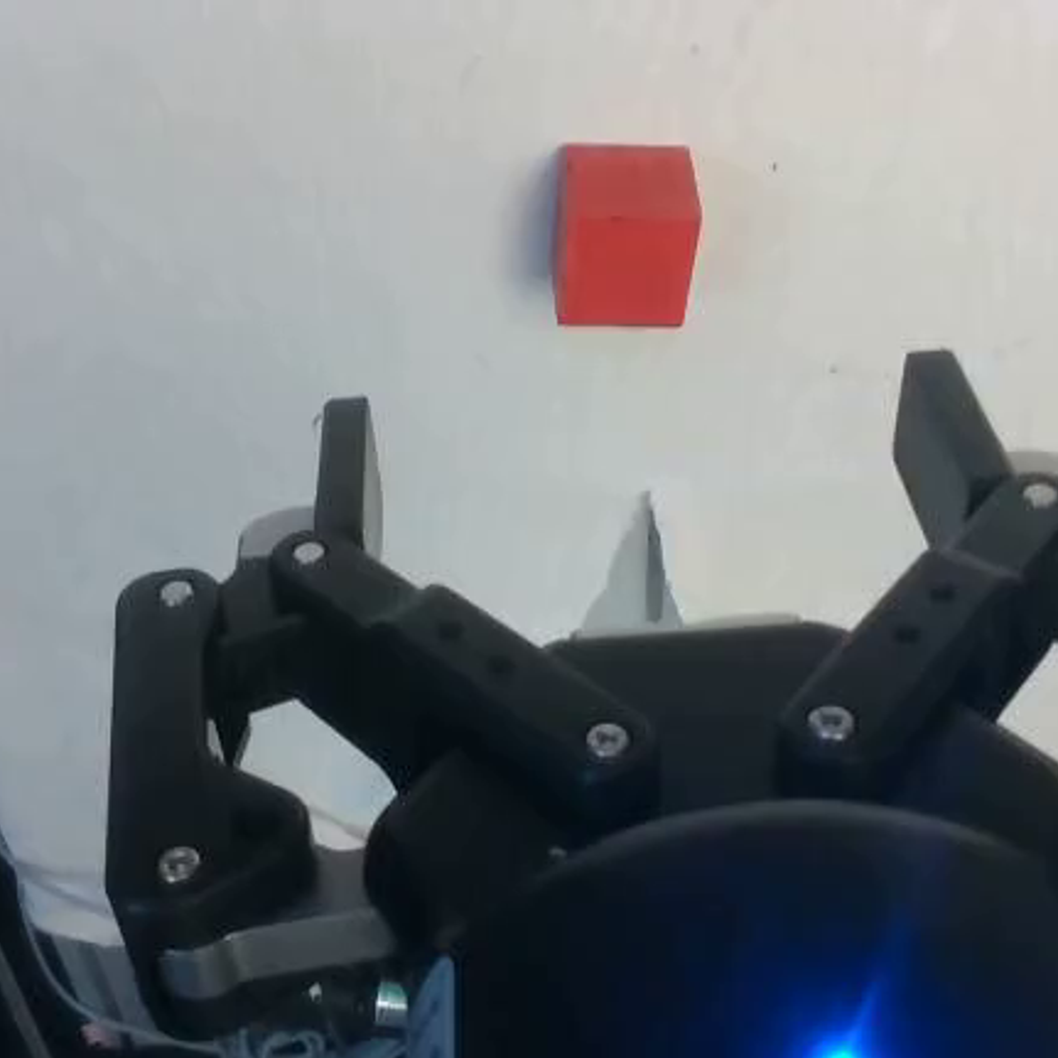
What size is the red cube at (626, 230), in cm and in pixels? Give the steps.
True size ≈ 6.7 cm
Endpoints: (624, 324), (629, 145)
Apparent size = √((629 − 624)² + (324 − 145)²) = 179 px
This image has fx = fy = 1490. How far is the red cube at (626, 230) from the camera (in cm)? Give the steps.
Distance from the camera = focal length × true size / apparent size = 1490 × 6.7 / 179 = 55.8 cm
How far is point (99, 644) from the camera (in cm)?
77.4
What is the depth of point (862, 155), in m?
0.58
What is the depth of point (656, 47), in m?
0.55
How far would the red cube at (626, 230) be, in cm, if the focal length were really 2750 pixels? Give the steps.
Distance from the camera = focal length × true size / apparent size = 2750 × 6.7 / 179 = 102.9 cm
